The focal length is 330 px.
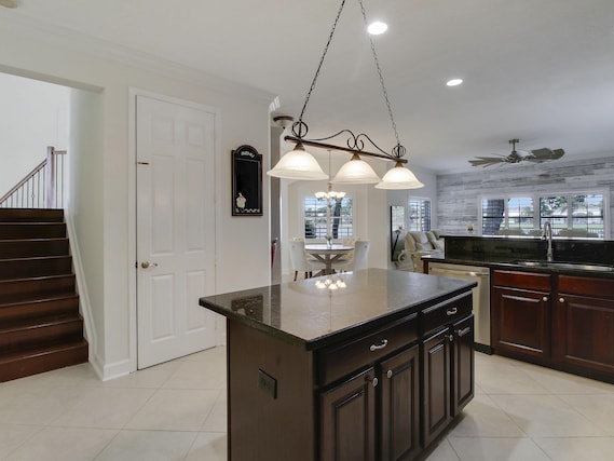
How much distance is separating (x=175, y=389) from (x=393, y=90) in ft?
11.7

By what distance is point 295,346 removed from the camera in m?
1.18

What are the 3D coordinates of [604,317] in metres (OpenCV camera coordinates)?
(2.30, 0.68, 2.69)

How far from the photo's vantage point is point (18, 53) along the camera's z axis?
227 cm

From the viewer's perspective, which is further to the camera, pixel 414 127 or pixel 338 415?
pixel 414 127

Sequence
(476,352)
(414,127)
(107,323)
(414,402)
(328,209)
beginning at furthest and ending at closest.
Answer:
1. (328,209)
2. (414,127)
3. (476,352)
4. (107,323)
5. (414,402)

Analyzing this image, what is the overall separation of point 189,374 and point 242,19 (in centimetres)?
277

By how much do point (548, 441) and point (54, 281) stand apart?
14.0 feet

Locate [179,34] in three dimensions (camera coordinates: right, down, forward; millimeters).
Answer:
(-954, -1466, 2443)

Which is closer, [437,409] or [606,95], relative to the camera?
[437,409]

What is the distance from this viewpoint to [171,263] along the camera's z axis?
9.74 feet

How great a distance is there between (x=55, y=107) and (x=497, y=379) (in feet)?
24.1

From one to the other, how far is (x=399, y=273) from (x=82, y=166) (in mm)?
3168

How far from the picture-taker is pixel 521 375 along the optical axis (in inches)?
113

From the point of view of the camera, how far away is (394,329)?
1.54 m

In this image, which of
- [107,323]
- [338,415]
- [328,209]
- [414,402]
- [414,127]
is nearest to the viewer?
[338,415]

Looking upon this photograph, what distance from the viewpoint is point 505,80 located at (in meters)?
3.49

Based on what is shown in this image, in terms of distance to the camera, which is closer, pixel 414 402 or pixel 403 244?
pixel 414 402

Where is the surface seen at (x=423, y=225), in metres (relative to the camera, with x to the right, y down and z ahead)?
(3.33, -0.15, 9.72)

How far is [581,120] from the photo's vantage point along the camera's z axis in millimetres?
5047

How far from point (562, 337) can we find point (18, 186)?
7.17 metres

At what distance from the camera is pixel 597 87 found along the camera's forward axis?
12.4 feet

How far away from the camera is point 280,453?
1338 mm
